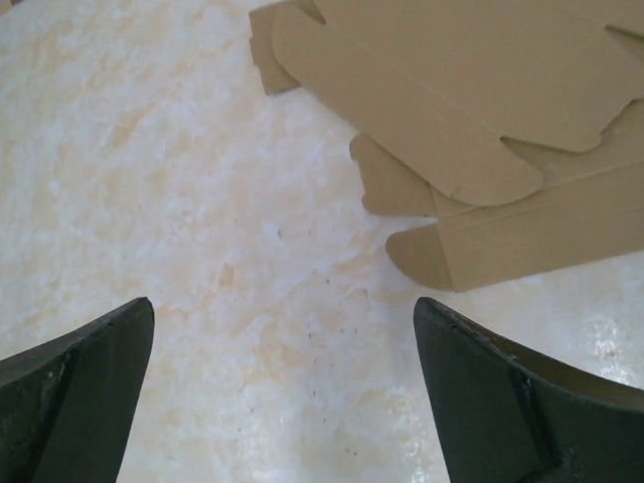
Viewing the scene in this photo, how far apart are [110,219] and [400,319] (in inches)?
11.81

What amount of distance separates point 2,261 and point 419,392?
1.558ft

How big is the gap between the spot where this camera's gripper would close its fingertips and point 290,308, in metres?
0.18

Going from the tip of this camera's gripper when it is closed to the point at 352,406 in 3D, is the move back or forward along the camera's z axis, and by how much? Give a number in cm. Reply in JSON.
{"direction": "forward", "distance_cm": 15.1}

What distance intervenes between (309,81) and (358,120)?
0.187 ft

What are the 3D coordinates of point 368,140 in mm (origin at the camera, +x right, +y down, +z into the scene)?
(34, -74, 322)

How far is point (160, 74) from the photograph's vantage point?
0.43 m

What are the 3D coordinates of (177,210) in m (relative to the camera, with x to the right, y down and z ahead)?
(-0.132, -0.028, 0.389)

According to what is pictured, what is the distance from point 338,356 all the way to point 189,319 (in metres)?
0.14

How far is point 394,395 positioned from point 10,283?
1.426 ft

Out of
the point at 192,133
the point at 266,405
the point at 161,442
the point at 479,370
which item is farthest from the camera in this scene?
the point at 192,133

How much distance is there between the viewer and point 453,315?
4.89 inches

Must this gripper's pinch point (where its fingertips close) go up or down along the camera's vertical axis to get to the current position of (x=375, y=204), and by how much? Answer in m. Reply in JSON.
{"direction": "up", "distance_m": 0.048}

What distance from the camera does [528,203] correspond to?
28.0 cm

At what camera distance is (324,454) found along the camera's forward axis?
0.30 meters

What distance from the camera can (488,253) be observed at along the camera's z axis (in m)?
0.28

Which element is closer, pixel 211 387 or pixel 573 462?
pixel 573 462

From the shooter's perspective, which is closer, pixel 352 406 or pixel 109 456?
pixel 109 456

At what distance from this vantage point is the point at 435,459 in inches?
10.87

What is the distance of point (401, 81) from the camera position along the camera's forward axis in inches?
12.66

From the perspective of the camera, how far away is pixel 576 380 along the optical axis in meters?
0.08

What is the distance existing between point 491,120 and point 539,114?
0.03 meters

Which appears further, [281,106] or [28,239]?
[28,239]

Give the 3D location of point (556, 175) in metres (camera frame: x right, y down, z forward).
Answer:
(0.144, -0.041, 0.276)

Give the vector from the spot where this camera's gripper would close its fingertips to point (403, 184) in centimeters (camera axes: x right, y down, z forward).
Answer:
(6.9, -6.1, 16.1)

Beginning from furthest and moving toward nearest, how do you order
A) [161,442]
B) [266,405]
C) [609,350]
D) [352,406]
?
[161,442] > [266,405] > [352,406] > [609,350]

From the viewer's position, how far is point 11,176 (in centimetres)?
49.5
